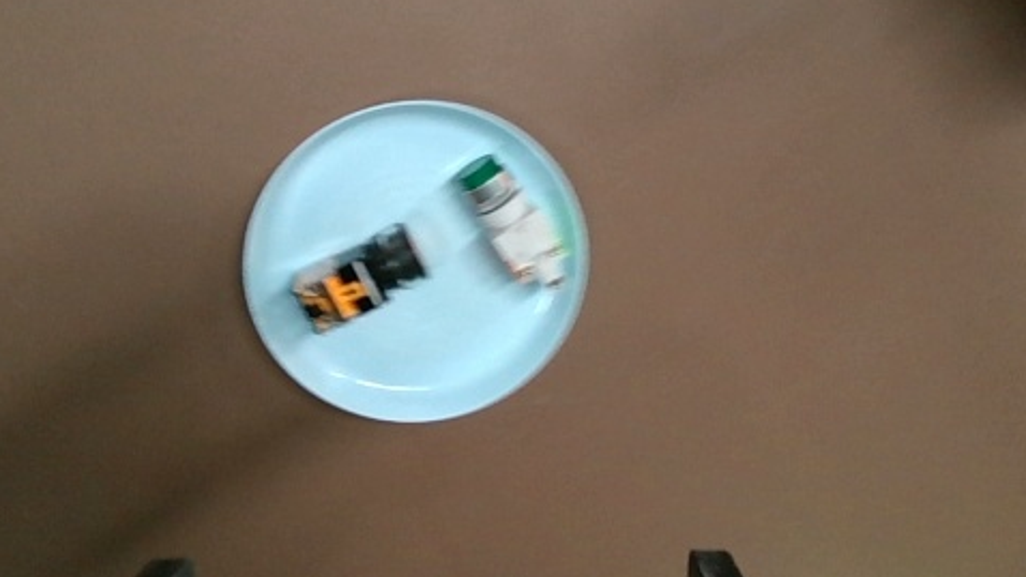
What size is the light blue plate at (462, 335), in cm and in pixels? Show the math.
Actual span ≈ 18.8 cm
Opposite edges: (243, 261), (587, 261)
Apparent span = 587 - 243 = 344 px
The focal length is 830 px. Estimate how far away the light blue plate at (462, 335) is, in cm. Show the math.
Depth = focal length * actual span / apparent span = 830 * 18.8 / 344 = 45.4 cm
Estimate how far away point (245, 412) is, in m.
0.479
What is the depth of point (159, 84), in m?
0.419
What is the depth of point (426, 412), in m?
0.486
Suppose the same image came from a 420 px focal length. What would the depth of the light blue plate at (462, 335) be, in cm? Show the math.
Depth = focal length * actual span / apparent span = 420 * 18.8 / 344 = 23.0 cm
